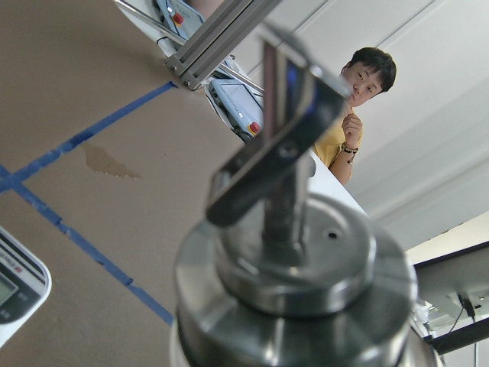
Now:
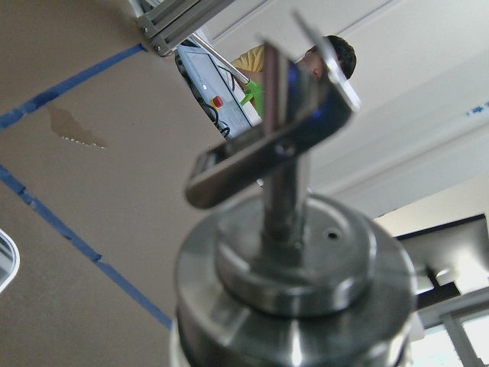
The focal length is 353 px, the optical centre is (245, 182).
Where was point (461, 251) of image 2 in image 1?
out of view
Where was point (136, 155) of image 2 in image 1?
[167, 184]
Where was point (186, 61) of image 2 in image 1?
[221, 93]
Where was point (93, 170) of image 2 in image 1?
[125, 200]
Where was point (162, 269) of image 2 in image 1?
hidden
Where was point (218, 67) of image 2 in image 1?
[253, 95]
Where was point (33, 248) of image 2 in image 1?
[67, 274]
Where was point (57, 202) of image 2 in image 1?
[91, 230]
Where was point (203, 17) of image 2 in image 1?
[226, 49]
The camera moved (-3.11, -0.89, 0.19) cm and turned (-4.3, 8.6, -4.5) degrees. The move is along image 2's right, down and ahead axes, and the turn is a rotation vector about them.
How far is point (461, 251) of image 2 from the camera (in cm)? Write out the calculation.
Match in image 1: out of view, so can't triangulate
Estimated depth ≈ 84.4 cm
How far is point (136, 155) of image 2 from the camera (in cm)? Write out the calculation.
Match in image 1: (167, 184)
Lens distortion: small
With the camera's turn undone = (167, 184) rotated by (4.3, -8.6, 4.5) degrees = (110, 148)
Parallax in x = 110 - 136 = -26 px
Pixels from centre = 110 - 245 = -135 px
Depth = (focal length * move right - pixels from centre * move ahead) / parallax = (353 * (-3.11) - (-135) * 0.19) / (-26) = (-1097.83 - (-25.65)) / (-26) = -1072.18 / (-26) = 41.2 cm
